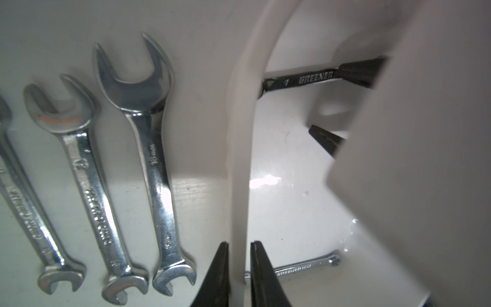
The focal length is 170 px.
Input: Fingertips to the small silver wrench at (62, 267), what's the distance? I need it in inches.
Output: 5 in
